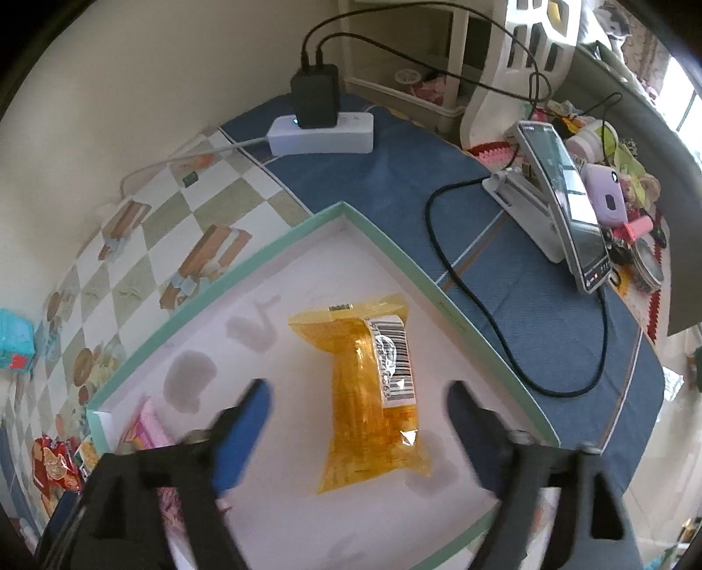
[request] With +z pointing forward from the camera, does the power strip near 323,132 have the greater z coordinate compared with the barcode near 395,361? Format: JSON
[reply] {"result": "yes"}
[request] In a y-up frame laid over the photo, is the y component of the offset vector from the barcode near 395,361 toward the power strip near 323,132 positive or negative? Format: JSON
[reply] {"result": "positive"}
